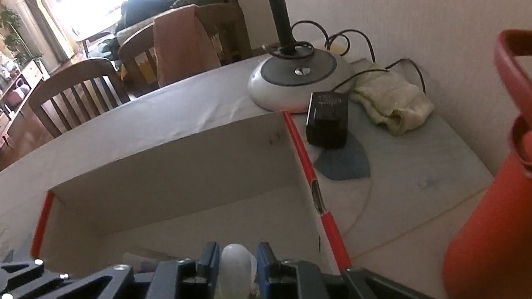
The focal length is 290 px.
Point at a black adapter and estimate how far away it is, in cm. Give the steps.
Location: (328, 126)
Edge pixels: (306, 120), (348, 120)
Span in pixels = 348 − 306 = 42 px
True span ≈ 5.1 cm
Depth = focal length × true span ÷ span in pixels = 290 × 5.1 ÷ 42 = 35.2 cm
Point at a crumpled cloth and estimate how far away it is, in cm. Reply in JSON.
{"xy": [392, 103], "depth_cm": 35.5}
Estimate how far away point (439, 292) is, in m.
0.21
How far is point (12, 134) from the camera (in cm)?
268.7
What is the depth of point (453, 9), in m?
0.26
